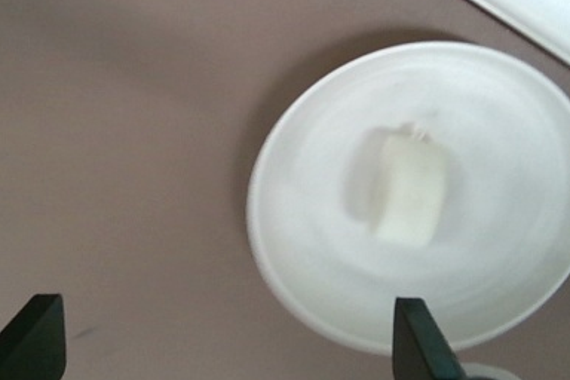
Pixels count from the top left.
how much further does the gripper need to advance to be level with the plate at (498,244)
(A) 7.4 centimeters
(B) 31.7 centimeters
(C) 19.5 centimeters
(D) 12.0 centimeters
C
does the gripper need to shift left to line up with the plate at (498,244)
(A) Yes
(B) No
B
